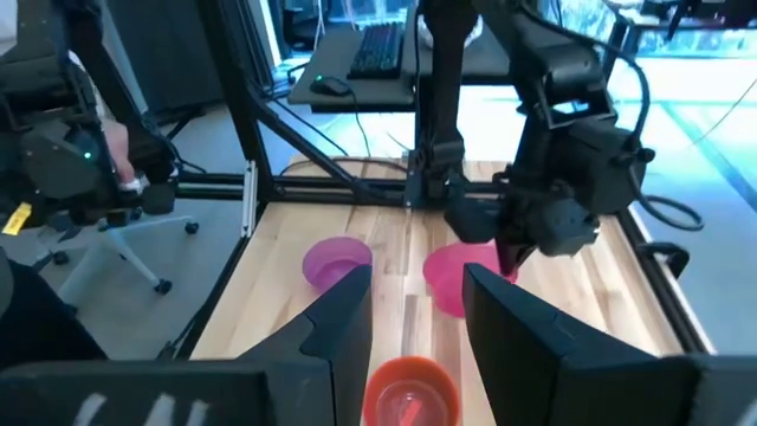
> How far into the scene is the red bowl near <409, 394>, counting from the camera? Report lengths in inches. Return JSON.
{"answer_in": 19.4}
